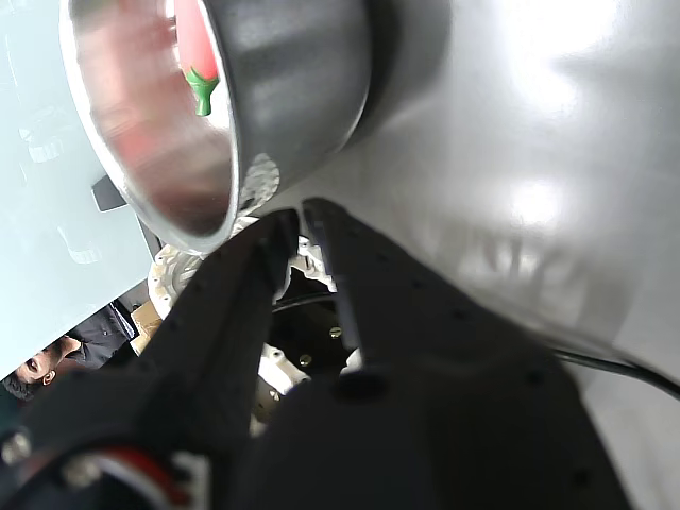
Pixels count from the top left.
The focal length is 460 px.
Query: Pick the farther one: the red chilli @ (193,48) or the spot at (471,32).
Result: The red chilli @ (193,48)
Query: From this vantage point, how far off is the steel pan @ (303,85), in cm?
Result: About 17.4 centimetres
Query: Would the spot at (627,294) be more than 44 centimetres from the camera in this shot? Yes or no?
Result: No
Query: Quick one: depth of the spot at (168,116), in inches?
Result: About 12.2 inches
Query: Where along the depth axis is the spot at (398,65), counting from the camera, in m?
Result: About 0.211 metres
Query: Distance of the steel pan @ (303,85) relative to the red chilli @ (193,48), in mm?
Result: About 120 millimetres
